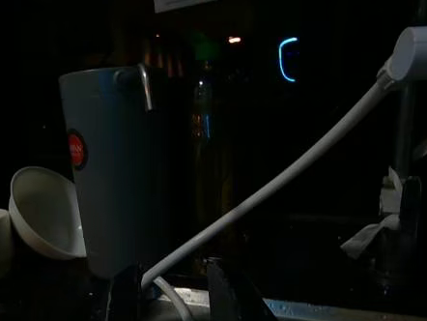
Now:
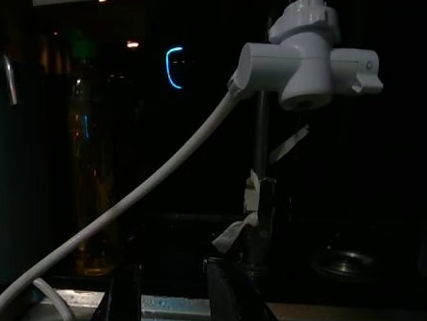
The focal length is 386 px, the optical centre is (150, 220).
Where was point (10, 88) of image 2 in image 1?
[145, 95]
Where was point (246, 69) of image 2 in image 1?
[406, 57]
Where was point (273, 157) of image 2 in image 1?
[418, 152]
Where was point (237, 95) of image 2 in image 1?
[389, 86]
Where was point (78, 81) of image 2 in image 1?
[201, 83]
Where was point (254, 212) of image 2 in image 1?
[394, 214]
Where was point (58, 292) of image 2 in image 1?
[176, 290]
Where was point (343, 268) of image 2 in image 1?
out of view
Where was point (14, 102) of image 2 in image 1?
[150, 108]
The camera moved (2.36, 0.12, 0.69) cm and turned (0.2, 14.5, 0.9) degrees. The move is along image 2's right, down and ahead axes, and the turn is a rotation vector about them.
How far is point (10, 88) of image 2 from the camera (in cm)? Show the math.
Match in image 1: (145, 95)
Lens distortion: small
Without the rotation = (145, 95) rotated by (-0.2, -14.5, -0.9) degrees = (43, 93)
Disparity in x = 43 − 10 = 33 px
Pixels from centre = 43 − 150 = -107 px
Depth = (focal length × move right − pixels from centre × move ahead) ÷ disparity = (386 × 2.36 − (-107) × 0.69) ÷ 33 = (910.96 − (-73.83)) ÷ 33 = 984.79 ÷ 33 = 29.8 cm
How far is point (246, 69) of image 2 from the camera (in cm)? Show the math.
Match in image 1: (406, 57)
Lens distortion: small
Without the rotation = (406, 57) rotated by (-0.2, -14.5, -0.9) degrees = (281, 75)
Disparity in x = 281 − 246 = 35 px
Pixels from centre = 281 − 150 = 131 px
Depth = (focal length × move right − pixels from centre × move ahead) ÷ disparity = (386 × 2.36 − 131 × 0.69) ÷ 35 = (910.96 − 90.39) ÷ 35 = 820.57 ÷ 35 = 23.4 cm
